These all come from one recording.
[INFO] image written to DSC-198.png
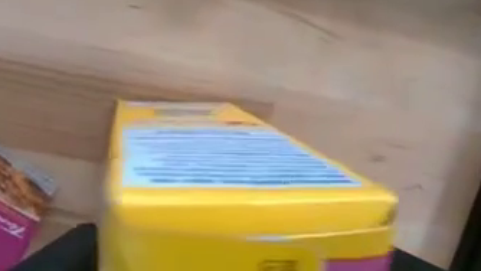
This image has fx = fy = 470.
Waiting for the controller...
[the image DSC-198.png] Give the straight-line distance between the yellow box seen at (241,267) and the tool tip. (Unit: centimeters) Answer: 3.5 cm
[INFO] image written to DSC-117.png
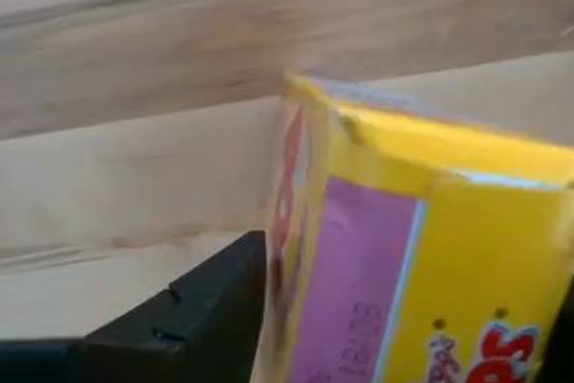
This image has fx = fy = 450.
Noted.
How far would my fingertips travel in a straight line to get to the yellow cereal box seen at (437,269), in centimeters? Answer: 4.8 cm
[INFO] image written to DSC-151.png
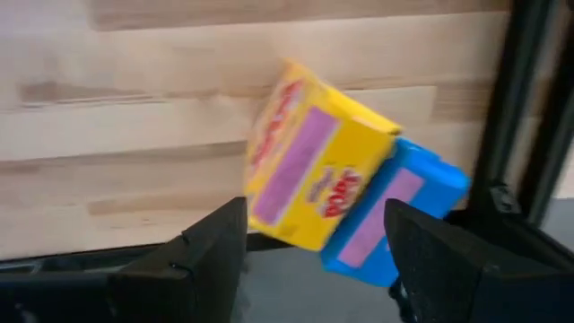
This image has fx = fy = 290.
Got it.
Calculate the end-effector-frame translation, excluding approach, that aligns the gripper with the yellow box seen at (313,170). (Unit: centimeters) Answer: 0.1 cm left, 0.6 cm up
